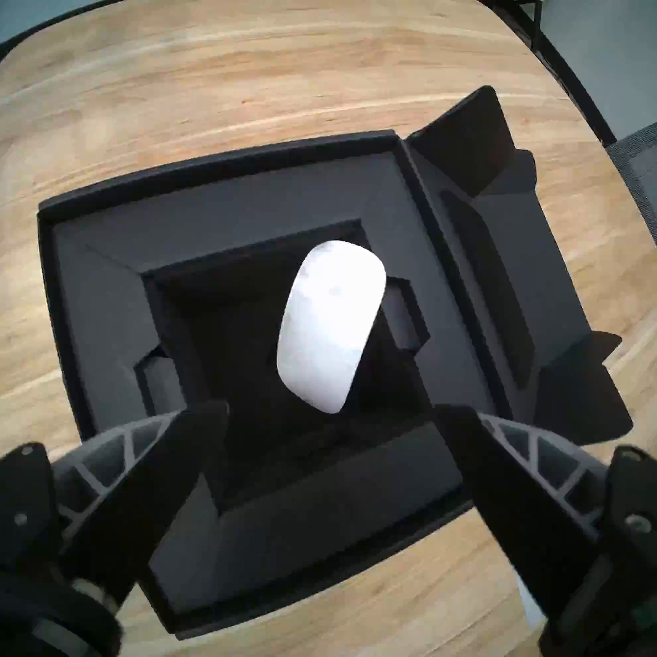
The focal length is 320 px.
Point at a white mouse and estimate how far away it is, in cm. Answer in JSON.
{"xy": [341, 279], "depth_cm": 18.2}
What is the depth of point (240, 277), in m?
0.189
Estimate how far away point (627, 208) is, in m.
0.507
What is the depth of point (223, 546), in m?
0.137
